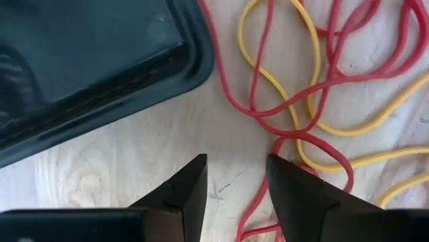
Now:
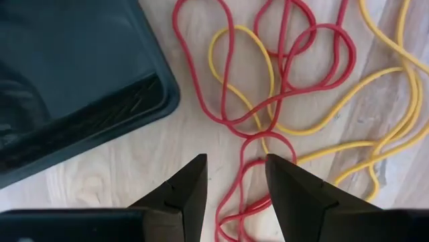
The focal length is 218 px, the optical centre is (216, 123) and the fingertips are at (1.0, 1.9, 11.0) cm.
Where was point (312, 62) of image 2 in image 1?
[370, 43]
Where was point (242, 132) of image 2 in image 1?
[273, 127]
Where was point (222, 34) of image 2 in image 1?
[257, 4]
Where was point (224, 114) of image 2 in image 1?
[252, 104]
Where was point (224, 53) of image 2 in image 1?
[258, 29]
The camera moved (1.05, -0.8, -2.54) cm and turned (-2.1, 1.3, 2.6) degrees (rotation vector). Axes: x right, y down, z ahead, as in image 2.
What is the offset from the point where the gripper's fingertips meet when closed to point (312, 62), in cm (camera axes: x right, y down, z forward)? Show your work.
Same point in image 1: (370, 43)
Lens distortion: small
Without the rotation = (370, 43) rotated by (2.1, -1.3, -2.6) degrees = (361, 28)
Disparity in x = 361 - 312 = 49 px
Pixels from centre = 361 - 216 = 145 px
Depth = (focal length * move right - pixels from centre * move ahead) / disparity = (218 * 1.05 - 145 * (-2.54)) / 49 = (228.9 - (-368.3)) / 49 = 597.2 / 49 = 12.2 cm
Right of the camera = (x - centre x) * depth / focal length = (312 - 216) * 12.2 / 218 = 5.4 cm
Down from the camera = (y - centre y) * depth / focal length = (62 - 123) * 12.2 / 218 = -3.4 cm
Offset = (right, down, depth) - fingertips = (5.4, -3.4, 12.2) - (1.0, 1.9, 11.0) = (4.4, -5.3, 1.2) cm
Would the fingertips close on that exact spot? no
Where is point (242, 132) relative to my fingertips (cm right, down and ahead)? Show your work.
Same point in image 1: (273, 127)
Lens distortion: small
Without the rotation = (273, 127) rotated by (2.1, -1.3, -2.6) degrees = (268, 117)
Disparity in x = 268 - 242 = 26 px
Pixels from centre = 268 - 216 = 52 px
Depth = (focal length * move right - pixels from centre * move ahead) / disparity = (218 * 1.05 - 52 * (-2.54)) / 26 = (228.9 - (-132.08)) / 26 = 360.98 / 26 = 13.9 cm
Right of the camera = (x - centre x) * depth / focal length = (242 - 216) * 13.9 / 218 = 1.7 cm
Down from the camera = (y - centre y) * depth / focal length = (132 - 123) * 13.9 / 218 = 0.6 cm
Offset = (right, down, depth) - fingertips = (1.7, 0.6, 13.9) - (1.0, 1.9, 11.0) = (0.7, -1.3, 2.9) cm
Would the fingertips close on that exact spot? no
